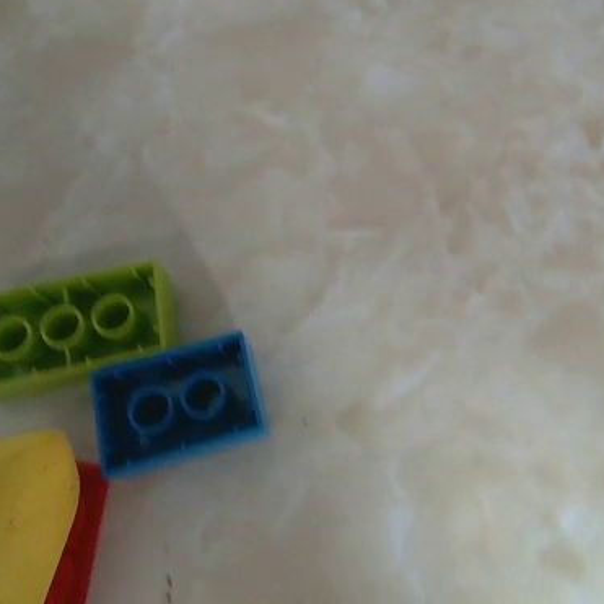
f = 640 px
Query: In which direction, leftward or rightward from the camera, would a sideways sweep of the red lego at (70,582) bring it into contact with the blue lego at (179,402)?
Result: rightward
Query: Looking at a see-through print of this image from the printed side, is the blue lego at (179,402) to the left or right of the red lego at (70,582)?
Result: right
